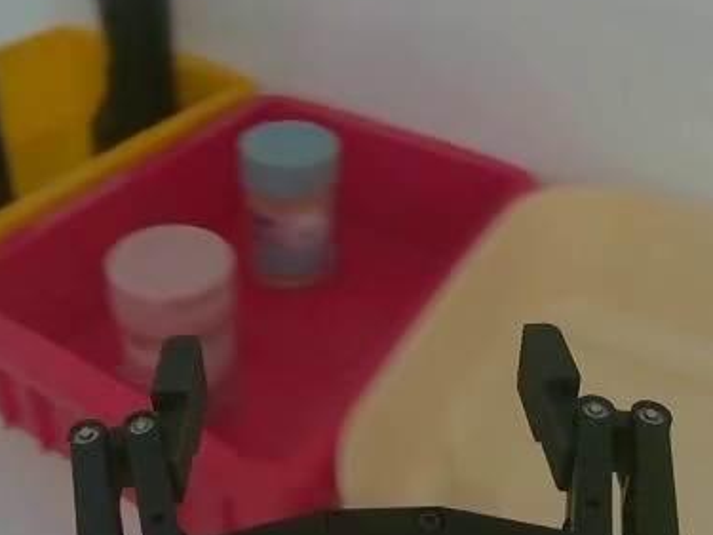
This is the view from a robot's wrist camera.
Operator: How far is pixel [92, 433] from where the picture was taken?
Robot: Somewhere near 6 inches.
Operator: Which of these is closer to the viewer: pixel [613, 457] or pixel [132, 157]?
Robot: pixel [613, 457]
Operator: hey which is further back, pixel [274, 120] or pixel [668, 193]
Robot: It would be pixel [274, 120].
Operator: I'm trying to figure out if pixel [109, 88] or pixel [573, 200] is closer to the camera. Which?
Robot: Pixel [573, 200], by the look of it.
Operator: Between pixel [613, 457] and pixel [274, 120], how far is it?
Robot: Close to 14 inches.
